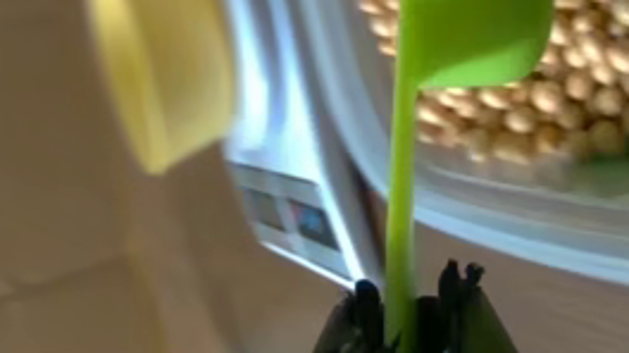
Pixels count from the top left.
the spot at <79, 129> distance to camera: 116.6 centimeters
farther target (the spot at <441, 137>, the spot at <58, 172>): The spot at <58, 172>
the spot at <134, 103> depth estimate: 46.0 centimeters
